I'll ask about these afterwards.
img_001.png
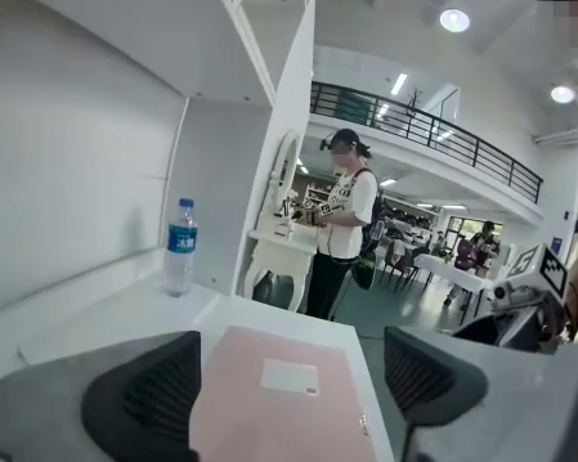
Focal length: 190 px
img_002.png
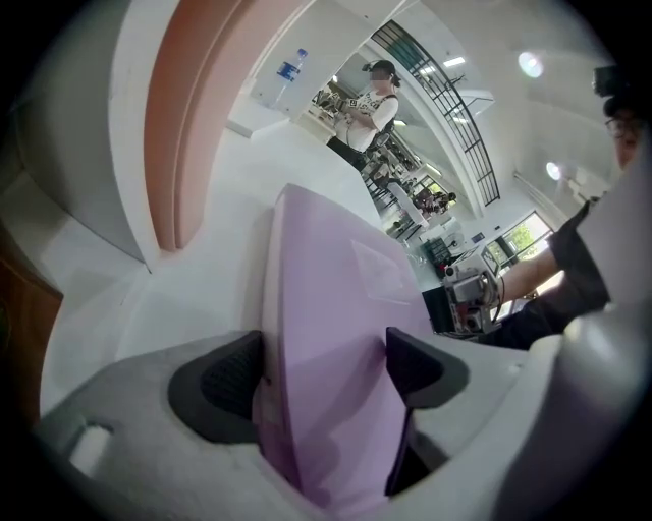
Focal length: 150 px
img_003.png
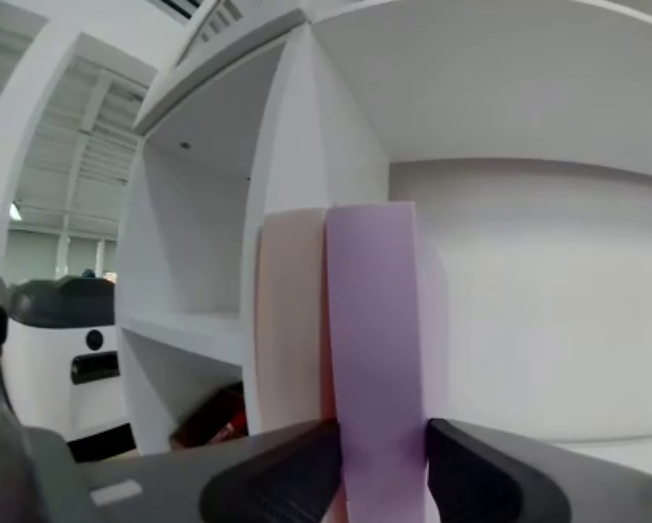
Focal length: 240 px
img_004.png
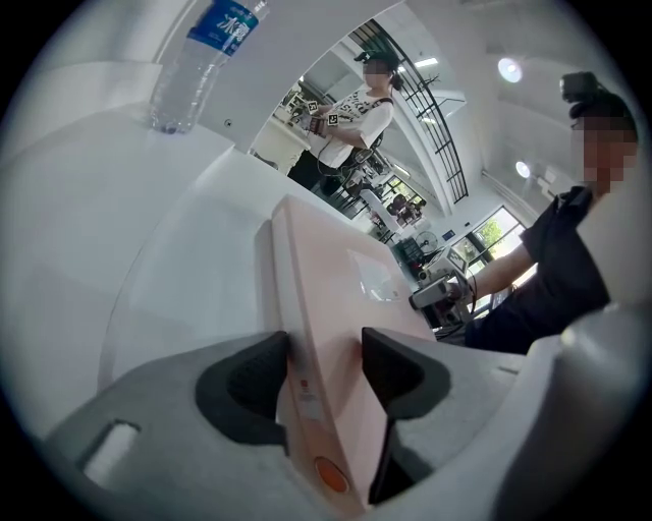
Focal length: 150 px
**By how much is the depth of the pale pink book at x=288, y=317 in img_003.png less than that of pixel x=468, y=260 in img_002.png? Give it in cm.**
9.9 centimetres

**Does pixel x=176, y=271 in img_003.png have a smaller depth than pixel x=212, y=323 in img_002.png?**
No

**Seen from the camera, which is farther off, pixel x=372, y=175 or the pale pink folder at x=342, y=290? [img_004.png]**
Pixel x=372, y=175

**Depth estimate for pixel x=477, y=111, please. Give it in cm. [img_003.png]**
22.1 centimetres

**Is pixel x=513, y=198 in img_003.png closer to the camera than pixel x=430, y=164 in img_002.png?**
Yes

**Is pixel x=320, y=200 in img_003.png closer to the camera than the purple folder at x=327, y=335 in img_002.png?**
No

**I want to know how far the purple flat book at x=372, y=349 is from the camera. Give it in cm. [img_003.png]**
8.9 centimetres

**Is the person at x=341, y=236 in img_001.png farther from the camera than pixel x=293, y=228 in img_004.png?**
Yes

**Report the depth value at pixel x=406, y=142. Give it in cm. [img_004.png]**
338.9 centimetres

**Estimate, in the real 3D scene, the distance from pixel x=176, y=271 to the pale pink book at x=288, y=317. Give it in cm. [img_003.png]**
30.8 centimetres

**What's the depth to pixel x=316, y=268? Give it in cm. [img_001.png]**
136.2 centimetres

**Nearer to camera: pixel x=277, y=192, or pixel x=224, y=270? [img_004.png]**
Pixel x=224, y=270

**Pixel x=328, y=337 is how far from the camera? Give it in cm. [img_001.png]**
43.2 centimetres

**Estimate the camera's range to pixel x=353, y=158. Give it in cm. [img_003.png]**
24.2 centimetres

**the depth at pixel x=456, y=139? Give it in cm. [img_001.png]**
348.6 centimetres

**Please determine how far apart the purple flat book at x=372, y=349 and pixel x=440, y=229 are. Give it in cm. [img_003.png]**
31.8 centimetres

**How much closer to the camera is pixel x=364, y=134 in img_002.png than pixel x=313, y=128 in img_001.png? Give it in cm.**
281.9 centimetres

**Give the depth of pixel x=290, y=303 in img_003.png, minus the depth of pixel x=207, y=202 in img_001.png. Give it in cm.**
-36.4 centimetres

